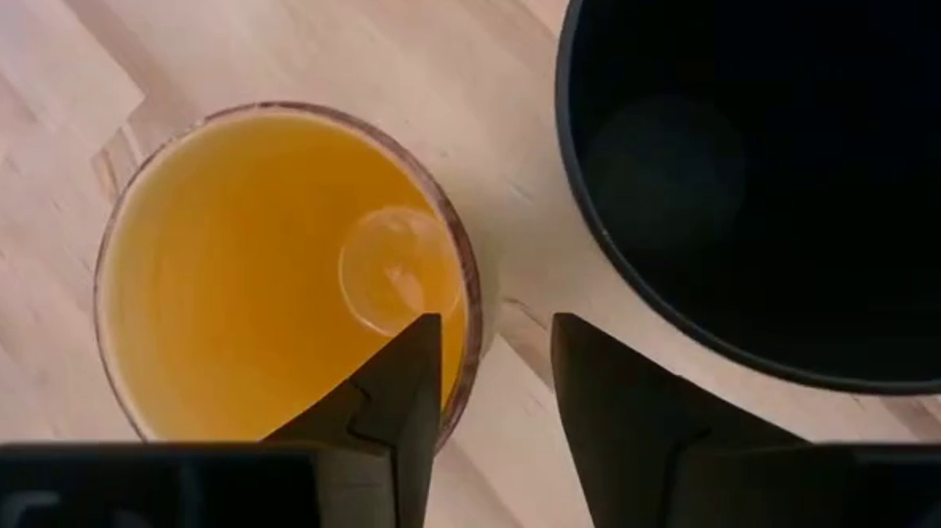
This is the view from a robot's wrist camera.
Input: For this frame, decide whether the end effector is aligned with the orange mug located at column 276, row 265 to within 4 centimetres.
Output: No
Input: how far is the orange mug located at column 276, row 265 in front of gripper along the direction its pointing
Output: 57 millimetres
